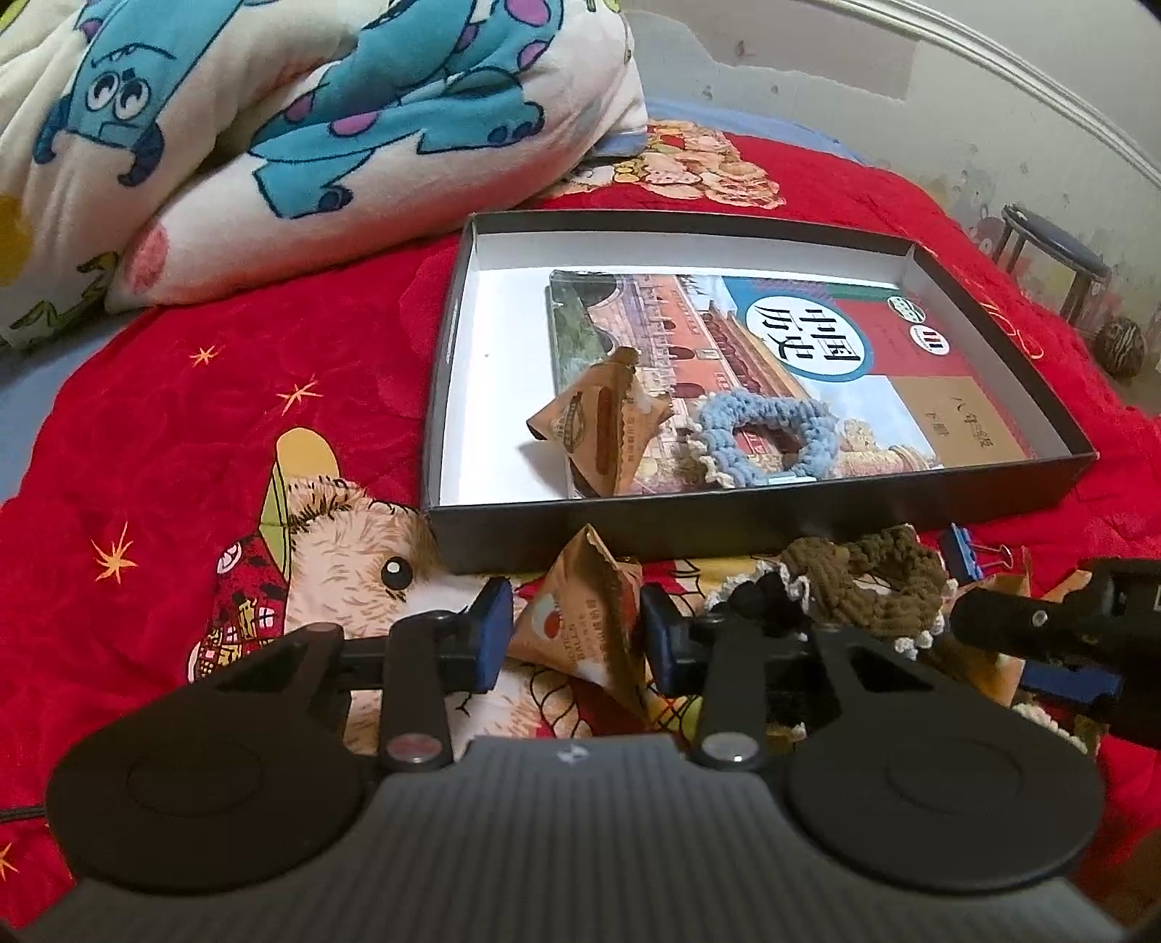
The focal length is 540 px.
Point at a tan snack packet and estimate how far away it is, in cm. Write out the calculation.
Position in the image: (602, 421)
Opposite edges: (574, 380), (641, 458)
Span in pixels = sqrt((641 - 574)^2 + (458 - 380)^2) = 103 px
Physical span: about 3.8 cm
Distance from the camera = focal length * physical span / span in pixels = 540 * 3.8 / 103 = 19.9 cm
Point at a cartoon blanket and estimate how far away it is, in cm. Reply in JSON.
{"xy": [207, 149], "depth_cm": 27.6}
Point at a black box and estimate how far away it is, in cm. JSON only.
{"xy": [493, 358], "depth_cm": 26.4}
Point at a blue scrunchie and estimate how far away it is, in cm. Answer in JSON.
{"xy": [807, 421], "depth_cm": 20.8}
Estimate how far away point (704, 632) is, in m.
0.098
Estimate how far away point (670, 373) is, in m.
0.256
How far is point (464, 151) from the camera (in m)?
0.309
